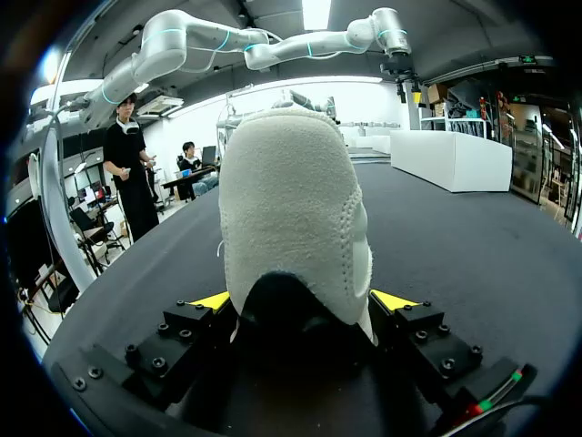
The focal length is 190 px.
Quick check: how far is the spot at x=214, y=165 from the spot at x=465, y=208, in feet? About 7.8 feet, straight-line.
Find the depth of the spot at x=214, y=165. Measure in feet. It's about 6.8 feet away.
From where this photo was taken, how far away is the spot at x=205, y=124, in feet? I'd estimate 13.5 feet.
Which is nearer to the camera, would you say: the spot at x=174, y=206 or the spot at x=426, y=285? The spot at x=426, y=285 is in front.
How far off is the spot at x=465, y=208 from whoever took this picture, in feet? Roughly 0.9 feet from the viewpoint.
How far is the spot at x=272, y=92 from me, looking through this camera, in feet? Around 12.6 feet.
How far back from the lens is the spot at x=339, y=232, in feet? Around 0.2 feet.
